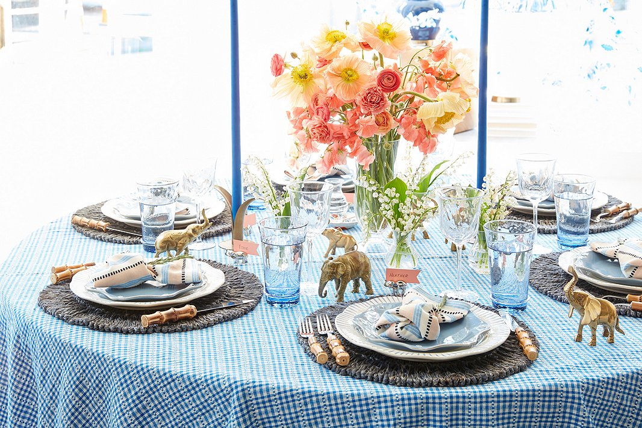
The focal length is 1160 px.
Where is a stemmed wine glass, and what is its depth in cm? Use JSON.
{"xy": [459, 226], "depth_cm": 207.4}
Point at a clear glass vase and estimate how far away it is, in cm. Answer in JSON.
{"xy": [366, 195], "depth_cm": 227.4}
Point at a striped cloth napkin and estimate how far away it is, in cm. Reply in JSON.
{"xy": [144, 272], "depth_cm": 206.0}
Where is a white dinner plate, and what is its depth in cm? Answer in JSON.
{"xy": [419, 356], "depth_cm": 182.0}
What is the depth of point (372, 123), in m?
2.130
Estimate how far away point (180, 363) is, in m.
1.833
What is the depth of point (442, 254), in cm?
237.5
